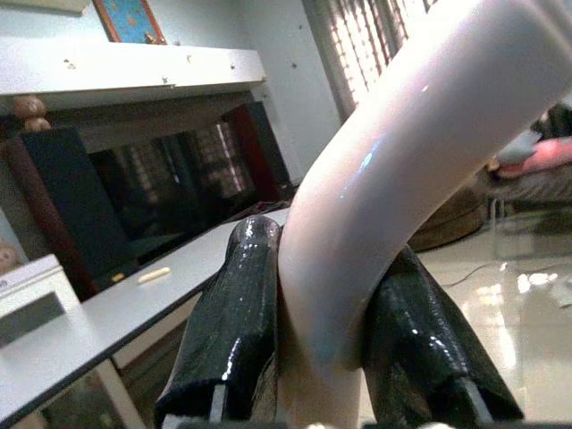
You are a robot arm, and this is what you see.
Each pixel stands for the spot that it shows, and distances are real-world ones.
Operator: Calculate the distance from point (342,377) to point (385,263).
Robot: Approximately 2.7 cm
Operator: Depth to point (377,306), please.
Robot: Approximately 6.5 cm
Operator: what is distance of point (323,171) to the camera
Robot: Approximately 6.5 cm
Operator: Estimate how far point (333,238) lies from point (312,347) in the physical scene.
Robot: Approximately 2.3 cm
Operator: how far away is point (312,347) from the camera in this shot
Robot: Approximately 6.9 cm
Operator: Point (333,238) is how far from the camera?
Robot: Approximately 6.2 cm
Operator: Determine whether point (342,377) is positioned at a distance of less than 3 cm from the camera. Write 1 for yes and 0 for no.
Robot: 0
